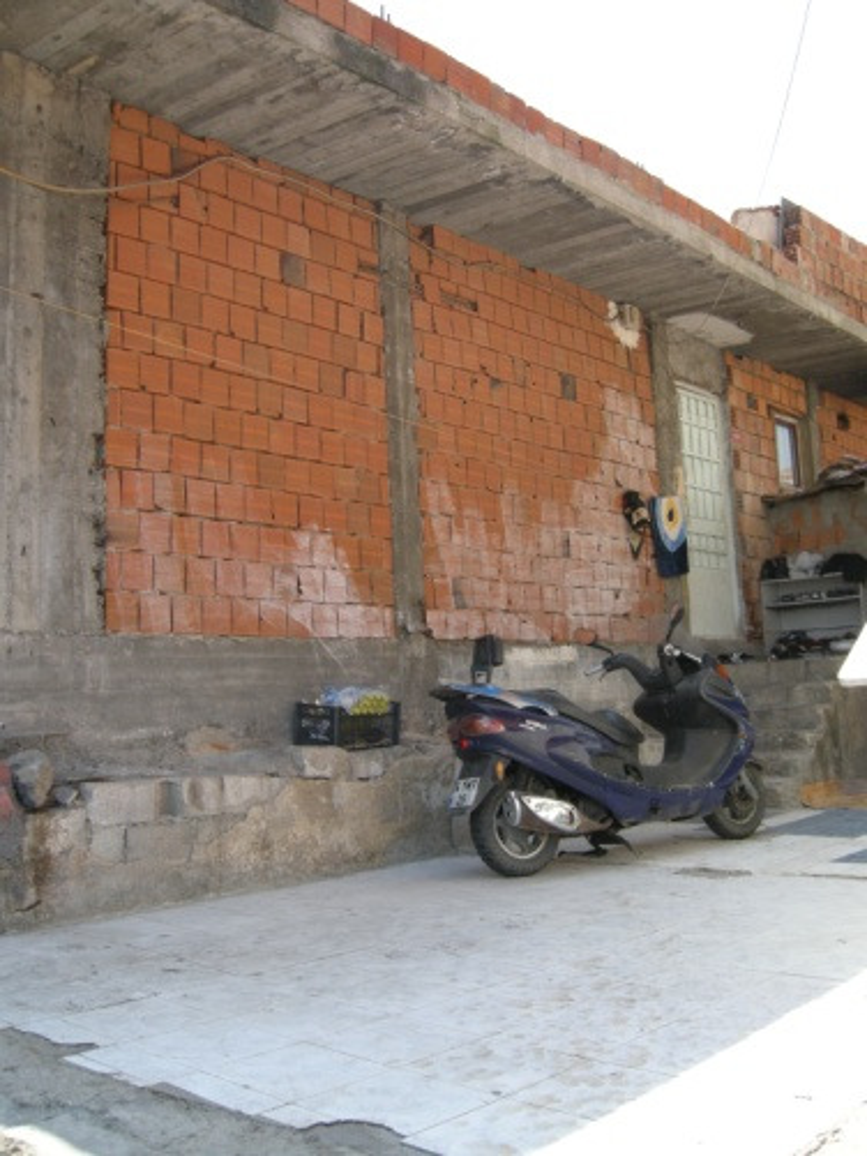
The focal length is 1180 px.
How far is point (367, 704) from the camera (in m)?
7.443
